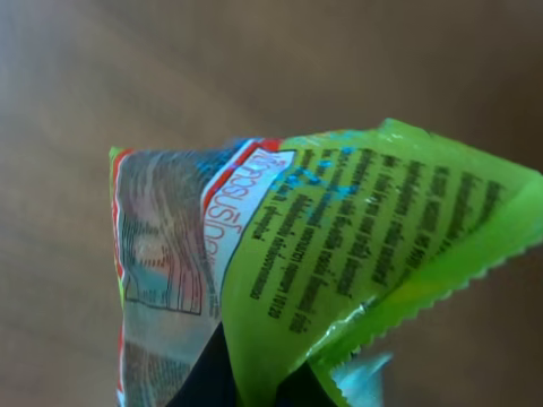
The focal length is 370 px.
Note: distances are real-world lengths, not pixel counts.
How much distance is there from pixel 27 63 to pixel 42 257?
0.14 meters

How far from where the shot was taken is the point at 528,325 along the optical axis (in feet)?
1.56

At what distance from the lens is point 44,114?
0.25 metres

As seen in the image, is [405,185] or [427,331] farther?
[427,331]

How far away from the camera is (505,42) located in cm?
40.1

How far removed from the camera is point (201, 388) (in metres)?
0.06

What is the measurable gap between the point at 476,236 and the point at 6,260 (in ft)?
0.96

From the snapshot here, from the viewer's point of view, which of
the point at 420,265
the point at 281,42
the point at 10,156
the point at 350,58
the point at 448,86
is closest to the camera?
the point at 420,265

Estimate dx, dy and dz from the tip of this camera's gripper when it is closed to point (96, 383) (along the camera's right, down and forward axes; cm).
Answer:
(-13.5, 11.0, 19.1)

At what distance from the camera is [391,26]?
349mm

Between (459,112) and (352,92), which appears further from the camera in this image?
(459,112)

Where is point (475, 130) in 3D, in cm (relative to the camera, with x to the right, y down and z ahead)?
(21.9, -7.9, 40.2)

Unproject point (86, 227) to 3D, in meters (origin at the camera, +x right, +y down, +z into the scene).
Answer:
(-0.140, 0.018, 0.270)

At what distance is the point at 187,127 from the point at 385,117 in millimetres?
190

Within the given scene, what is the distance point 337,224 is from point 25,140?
10.25 inches

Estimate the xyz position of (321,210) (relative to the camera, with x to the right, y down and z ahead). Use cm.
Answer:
(1.0, 0.1, 7.5)

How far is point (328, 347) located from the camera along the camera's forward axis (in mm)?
66

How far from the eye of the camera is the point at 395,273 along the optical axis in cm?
7.0

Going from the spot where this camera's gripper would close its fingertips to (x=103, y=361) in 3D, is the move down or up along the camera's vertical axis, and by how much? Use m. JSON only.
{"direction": "down", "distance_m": 0.092}

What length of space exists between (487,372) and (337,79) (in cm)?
39.9

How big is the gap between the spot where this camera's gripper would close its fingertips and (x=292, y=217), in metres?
0.04

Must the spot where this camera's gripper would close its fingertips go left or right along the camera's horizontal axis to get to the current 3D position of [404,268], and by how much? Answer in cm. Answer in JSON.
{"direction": "right", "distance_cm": 3.0}

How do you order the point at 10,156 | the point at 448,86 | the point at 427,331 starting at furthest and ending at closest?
the point at 427,331 > the point at 448,86 > the point at 10,156

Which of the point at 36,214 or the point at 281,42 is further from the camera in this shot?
the point at 281,42

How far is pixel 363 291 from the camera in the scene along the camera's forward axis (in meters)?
0.07

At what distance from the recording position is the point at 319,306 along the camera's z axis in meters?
0.07

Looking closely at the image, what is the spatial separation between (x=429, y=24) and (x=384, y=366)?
35.3 centimetres
